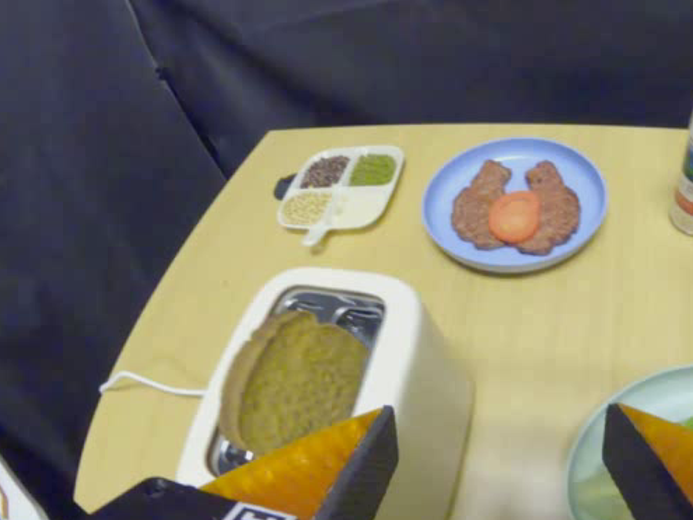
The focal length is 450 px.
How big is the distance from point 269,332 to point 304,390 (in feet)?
0.117

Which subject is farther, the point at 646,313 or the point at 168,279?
the point at 168,279

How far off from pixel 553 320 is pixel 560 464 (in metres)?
0.154

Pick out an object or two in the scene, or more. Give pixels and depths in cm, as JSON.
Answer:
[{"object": "pale green plate", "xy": [678, 391], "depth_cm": 26.7}, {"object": "wooden table", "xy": [629, 311], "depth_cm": 34.6}, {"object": "cream toaster", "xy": [433, 409], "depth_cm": 25.9}, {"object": "blue plate", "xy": [450, 220], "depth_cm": 47.9}]

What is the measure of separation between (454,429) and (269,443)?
0.159m

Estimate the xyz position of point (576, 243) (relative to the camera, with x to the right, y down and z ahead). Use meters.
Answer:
(0.225, -0.017, 0.405)

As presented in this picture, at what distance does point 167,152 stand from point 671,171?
92.0 cm

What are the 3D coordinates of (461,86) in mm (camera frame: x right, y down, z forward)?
(169, -317, 654)

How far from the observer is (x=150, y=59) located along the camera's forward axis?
76.7 cm

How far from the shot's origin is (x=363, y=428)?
139mm

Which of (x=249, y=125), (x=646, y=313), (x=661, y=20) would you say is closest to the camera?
(x=646, y=313)

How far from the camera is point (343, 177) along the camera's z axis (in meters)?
0.578

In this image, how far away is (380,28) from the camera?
0.618 m

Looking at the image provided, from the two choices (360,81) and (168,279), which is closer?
(168,279)

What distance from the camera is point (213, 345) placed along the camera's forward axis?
50.9 cm

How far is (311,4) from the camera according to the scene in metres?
0.617

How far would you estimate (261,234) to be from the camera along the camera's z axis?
60.5 centimetres

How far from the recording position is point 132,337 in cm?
58.0
